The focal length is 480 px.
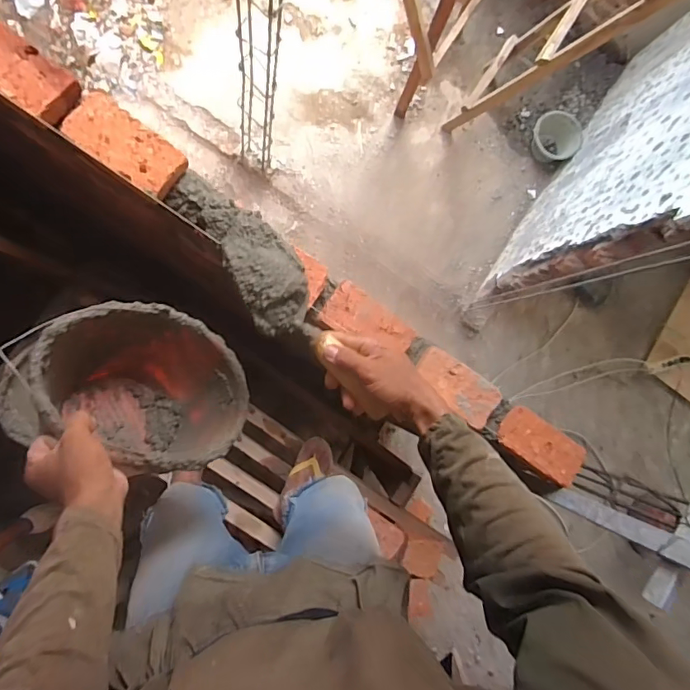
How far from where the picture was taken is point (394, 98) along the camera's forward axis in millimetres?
2451

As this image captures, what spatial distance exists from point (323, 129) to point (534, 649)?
244.9cm

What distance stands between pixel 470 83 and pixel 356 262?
3.739 ft

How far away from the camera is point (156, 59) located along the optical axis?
2.26m

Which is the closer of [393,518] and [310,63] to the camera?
[393,518]

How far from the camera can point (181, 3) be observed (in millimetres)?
2300

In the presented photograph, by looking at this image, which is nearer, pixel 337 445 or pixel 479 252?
pixel 337 445

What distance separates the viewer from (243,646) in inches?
15.40

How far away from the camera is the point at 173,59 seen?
7.506ft

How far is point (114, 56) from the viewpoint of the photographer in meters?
2.19

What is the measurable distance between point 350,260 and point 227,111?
92.9cm

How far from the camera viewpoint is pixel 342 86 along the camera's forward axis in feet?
7.96

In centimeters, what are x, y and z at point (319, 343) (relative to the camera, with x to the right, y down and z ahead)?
(-2.9, -0.1, 54.4)

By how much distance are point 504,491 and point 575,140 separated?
253.9 cm

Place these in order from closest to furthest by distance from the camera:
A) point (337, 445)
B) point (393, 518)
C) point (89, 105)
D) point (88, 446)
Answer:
point (88, 446), point (89, 105), point (393, 518), point (337, 445)

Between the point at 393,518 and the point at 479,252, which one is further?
the point at 479,252

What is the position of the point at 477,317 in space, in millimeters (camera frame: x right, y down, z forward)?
(703, -147, 2540)

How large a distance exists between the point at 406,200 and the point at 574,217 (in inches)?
32.98

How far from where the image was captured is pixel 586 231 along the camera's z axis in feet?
5.99

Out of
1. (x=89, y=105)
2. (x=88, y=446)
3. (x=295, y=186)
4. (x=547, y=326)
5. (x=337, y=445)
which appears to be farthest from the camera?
(x=547, y=326)

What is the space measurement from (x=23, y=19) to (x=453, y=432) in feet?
9.11

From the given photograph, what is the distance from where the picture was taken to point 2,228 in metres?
1.69

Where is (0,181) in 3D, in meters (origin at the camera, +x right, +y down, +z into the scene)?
(-1.177, -0.557, 1.635)
